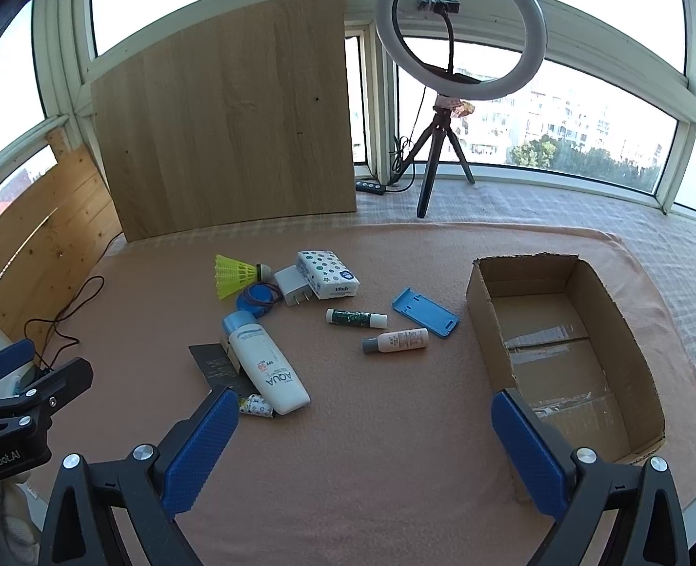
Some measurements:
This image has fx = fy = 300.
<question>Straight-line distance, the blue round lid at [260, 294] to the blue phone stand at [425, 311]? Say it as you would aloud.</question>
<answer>eight inches</answer>
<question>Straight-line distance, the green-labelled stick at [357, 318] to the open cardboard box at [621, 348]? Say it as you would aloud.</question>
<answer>thirteen inches</answer>
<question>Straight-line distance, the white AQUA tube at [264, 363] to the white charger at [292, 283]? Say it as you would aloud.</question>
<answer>five inches</answer>
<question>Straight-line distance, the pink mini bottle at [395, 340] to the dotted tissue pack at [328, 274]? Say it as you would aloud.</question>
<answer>four inches</answer>
